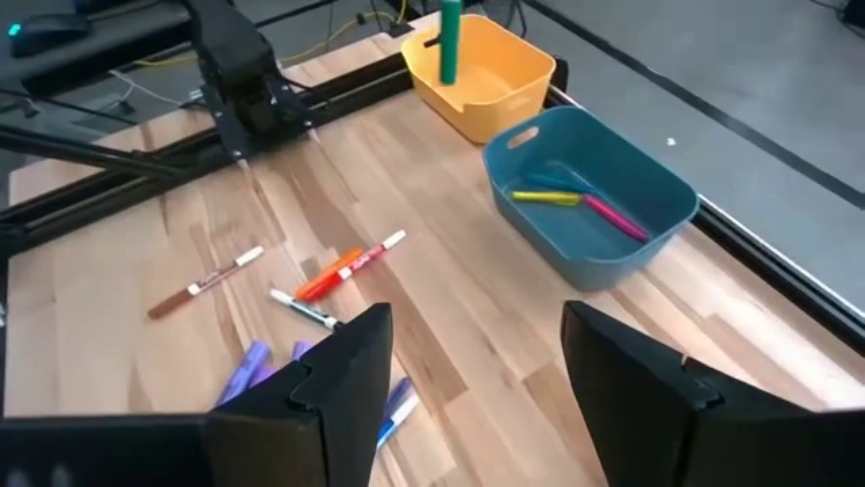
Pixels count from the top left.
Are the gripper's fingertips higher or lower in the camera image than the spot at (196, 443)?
Higher
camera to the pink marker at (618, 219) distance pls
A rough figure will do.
20 inches
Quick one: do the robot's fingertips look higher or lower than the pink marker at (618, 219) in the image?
Lower
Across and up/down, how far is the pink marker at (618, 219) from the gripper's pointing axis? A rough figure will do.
Right: 8 inches and down: 4 inches
